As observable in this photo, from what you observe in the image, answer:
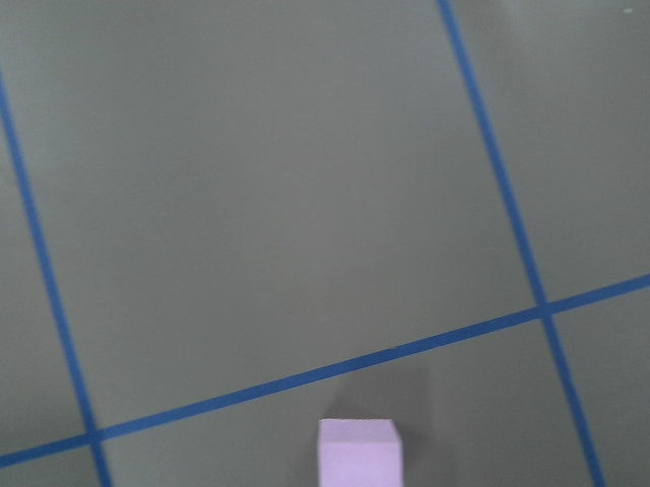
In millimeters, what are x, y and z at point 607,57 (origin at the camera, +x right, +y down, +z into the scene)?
(245, -163, 406)

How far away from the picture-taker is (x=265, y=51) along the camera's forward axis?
0.409m

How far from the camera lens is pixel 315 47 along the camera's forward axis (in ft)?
1.341

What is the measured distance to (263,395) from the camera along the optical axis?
1.304 feet

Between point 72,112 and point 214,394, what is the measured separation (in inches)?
10.76

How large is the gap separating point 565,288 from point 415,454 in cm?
18.8

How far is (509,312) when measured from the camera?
398mm

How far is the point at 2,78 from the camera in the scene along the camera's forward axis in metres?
0.412

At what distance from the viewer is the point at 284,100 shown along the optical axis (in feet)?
1.336

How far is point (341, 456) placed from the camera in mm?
334

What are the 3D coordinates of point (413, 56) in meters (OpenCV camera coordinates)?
(0.077, -0.164, 0.407)

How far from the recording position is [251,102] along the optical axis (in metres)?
0.408

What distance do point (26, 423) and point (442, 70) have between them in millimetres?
467

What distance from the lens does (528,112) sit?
40.4cm

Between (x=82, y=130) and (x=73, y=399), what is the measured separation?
231 millimetres

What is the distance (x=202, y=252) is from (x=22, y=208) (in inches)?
6.36

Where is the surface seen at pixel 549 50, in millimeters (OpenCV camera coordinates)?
(194, -169, 407)

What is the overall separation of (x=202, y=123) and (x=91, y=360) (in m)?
0.224
